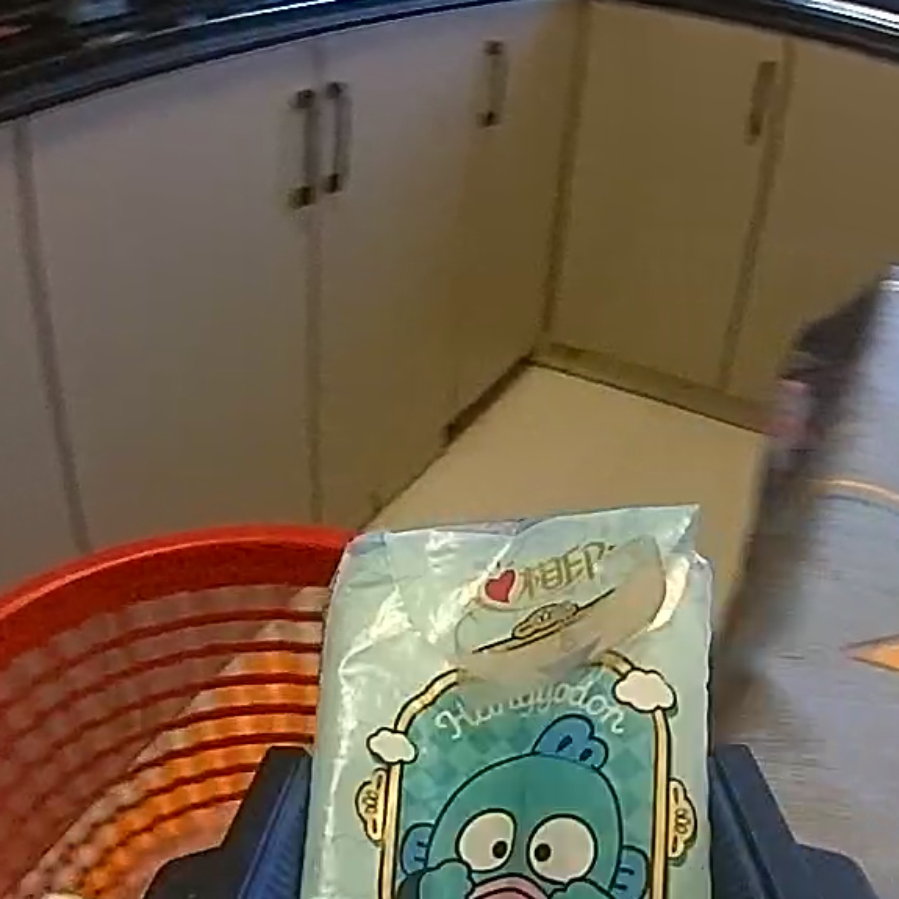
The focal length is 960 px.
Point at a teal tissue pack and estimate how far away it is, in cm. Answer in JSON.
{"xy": [518, 827], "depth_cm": 10.7}
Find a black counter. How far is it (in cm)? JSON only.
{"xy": [205, 14], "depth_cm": 74.5}
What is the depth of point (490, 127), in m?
1.321
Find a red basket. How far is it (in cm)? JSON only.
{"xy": [17, 734], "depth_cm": 25.1}
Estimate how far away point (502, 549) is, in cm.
12.8
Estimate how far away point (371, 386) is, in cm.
128.7
